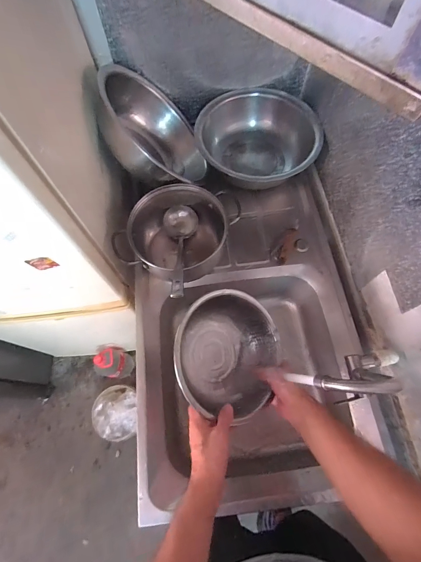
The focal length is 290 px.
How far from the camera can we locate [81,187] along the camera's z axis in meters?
0.563

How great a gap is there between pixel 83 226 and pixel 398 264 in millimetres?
588

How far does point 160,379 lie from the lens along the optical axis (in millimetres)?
661

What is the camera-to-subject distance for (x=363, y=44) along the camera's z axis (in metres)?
0.169

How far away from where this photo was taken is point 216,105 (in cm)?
80.4

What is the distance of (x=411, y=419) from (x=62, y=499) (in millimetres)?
1373

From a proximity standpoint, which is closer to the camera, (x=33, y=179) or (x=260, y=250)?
(x=33, y=179)

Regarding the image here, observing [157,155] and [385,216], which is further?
[157,155]

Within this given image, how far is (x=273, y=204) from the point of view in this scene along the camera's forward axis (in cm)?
80.9

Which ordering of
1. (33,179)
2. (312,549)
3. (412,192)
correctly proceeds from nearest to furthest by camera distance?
1. (33,179)
2. (412,192)
3. (312,549)

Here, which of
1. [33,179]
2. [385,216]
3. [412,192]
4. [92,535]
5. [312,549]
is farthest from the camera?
[92,535]

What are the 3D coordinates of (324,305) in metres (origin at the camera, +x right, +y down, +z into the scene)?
(0.278, 0.061, 0.699)

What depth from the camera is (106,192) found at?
67.7cm

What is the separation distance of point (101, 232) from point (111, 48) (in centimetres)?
48.1

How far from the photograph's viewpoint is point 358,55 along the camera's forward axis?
0.173 m

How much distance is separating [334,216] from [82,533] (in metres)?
1.525

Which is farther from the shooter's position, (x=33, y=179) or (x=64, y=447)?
(x=64, y=447)

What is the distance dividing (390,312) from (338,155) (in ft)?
1.342

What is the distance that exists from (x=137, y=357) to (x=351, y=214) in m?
0.599

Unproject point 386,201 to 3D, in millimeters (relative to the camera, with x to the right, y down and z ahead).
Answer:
(341, -155, 555)

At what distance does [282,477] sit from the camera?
59.8 centimetres

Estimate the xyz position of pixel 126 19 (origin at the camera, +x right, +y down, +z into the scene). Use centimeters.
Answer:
(-19.7, -61.1, 67.1)

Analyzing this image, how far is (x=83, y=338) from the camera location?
1.148m
